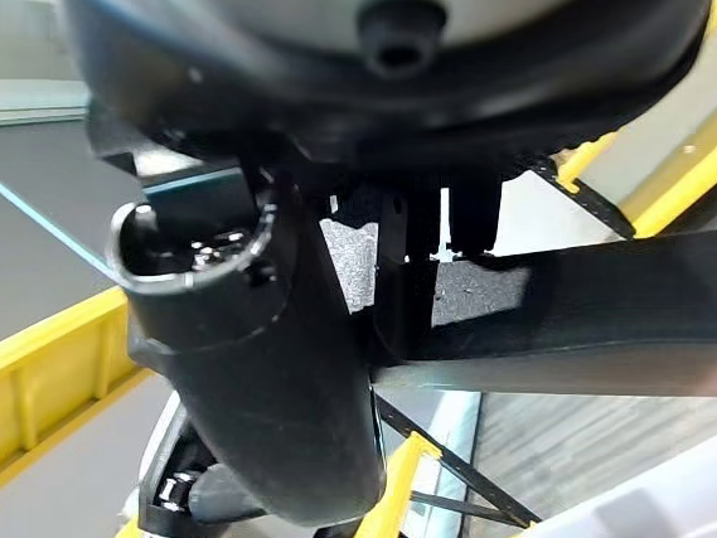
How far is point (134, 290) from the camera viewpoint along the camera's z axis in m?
0.06

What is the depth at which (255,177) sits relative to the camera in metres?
0.07

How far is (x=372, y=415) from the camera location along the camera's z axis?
0.309 ft

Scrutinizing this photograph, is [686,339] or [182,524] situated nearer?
[686,339]

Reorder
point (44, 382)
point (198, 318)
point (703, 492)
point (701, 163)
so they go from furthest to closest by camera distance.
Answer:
point (701, 163), point (44, 382), point (703, 492), point (198, 318)

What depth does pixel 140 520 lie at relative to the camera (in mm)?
255

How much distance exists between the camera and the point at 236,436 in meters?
0.08

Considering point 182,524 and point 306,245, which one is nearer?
point 306,245

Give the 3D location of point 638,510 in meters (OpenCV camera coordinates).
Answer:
(0.351, 0.303, 0.450)

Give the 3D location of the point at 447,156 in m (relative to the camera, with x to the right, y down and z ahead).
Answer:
(0.016, -0.020, 0.067)

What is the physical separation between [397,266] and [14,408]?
74.1cm

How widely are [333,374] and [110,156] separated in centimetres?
5.5

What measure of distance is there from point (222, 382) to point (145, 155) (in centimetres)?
4.0

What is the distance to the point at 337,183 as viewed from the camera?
7.8 centimetres

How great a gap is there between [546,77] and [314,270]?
0.04 metres

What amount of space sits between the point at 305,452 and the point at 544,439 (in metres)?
1.55

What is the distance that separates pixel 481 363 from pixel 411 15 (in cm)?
7.5

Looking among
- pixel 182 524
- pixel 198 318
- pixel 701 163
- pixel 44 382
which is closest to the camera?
pixel 198 318

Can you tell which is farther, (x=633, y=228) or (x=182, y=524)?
(x=633, y=228)

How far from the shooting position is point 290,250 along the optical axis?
0.200 ft

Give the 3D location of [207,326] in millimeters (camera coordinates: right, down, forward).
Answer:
(-24, 9, 62)

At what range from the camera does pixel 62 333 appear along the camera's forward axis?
1.858 feet

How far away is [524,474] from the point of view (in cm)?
131.0
